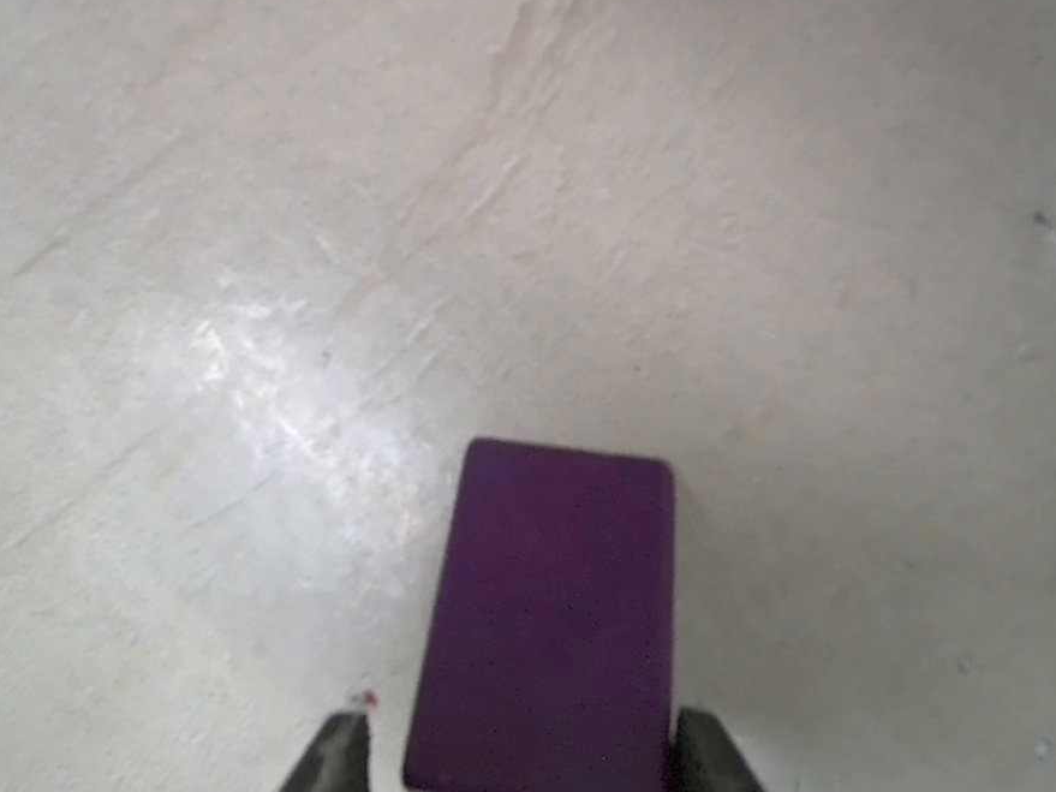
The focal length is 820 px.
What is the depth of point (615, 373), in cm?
11.2
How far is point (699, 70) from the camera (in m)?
0.107
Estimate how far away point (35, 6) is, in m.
0.117
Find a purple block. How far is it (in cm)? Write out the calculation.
Location: (538, 744)
Endpoints: (429, 639), (669, 670)
Size in pixels = sqrt((669 - 429)^2 + (670 - 639)^2) = 242 px
Real size: about 2.8 cm
Distance = focal length * real size / size in pixels = 820 * 2.8 / 242 = 9.5 cm
